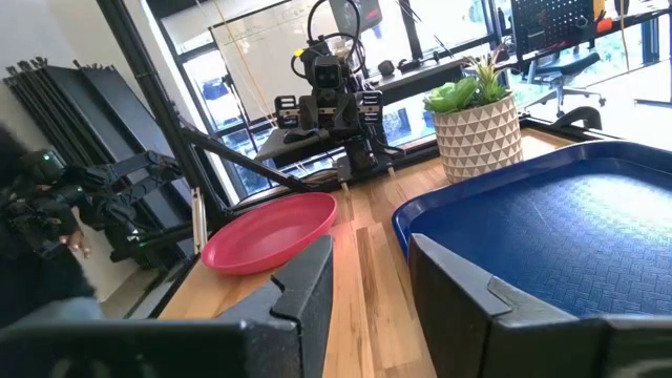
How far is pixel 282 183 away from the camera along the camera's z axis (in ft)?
2.544

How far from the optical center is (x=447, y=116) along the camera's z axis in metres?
0.534

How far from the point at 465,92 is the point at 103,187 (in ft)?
2.573

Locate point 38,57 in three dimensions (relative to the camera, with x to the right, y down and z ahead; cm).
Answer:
(-184.1, -80.3, 204.1)

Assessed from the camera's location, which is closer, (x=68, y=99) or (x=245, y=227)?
(x=245, y=227)

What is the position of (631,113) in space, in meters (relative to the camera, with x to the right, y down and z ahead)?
(2.254, -0.595, 2.635)

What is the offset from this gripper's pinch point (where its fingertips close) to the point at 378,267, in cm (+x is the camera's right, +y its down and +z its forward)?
(3.6, 8.2, 33.4)

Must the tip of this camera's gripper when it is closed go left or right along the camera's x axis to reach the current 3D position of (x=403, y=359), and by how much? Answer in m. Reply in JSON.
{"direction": "right", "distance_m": 0.043}

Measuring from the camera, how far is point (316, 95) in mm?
586

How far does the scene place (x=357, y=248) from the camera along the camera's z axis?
1.664 feet

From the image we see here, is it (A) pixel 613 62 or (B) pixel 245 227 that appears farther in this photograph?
(A) pixel 613 62

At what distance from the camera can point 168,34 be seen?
119.64 inches

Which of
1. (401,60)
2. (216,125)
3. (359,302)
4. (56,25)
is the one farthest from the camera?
(216,125)

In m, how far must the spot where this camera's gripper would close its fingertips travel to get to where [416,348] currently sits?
0.241

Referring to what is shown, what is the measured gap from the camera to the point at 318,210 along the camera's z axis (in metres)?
0.651

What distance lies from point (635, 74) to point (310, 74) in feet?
13.489

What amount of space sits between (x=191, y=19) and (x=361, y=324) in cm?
339.4

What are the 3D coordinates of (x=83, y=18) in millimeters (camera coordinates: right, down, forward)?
(-1766, -1169, 2296)

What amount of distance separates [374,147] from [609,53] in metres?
3.816

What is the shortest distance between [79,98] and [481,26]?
11.567ft

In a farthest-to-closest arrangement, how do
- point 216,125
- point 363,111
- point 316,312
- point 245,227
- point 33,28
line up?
point 216,125 > point 33,28 > point 245,227 > point 363,111 > point 316,312

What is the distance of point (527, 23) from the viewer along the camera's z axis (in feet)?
6.701

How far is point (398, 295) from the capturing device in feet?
1.252

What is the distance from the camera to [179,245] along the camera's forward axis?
0.805 m

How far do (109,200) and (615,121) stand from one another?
326.6 centimetres

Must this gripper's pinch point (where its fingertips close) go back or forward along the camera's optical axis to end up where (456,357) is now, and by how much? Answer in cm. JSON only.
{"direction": "back", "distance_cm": 3.6}

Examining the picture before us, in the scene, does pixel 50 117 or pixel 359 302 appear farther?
pixel 50 117
